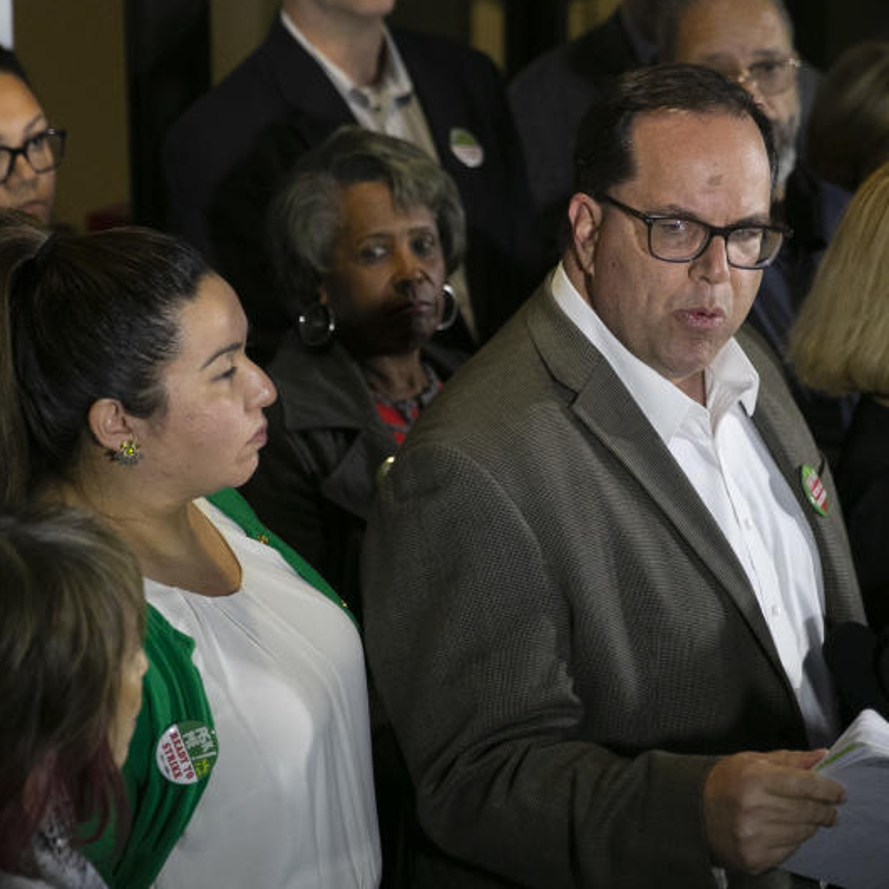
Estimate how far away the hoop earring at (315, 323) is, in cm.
264.5
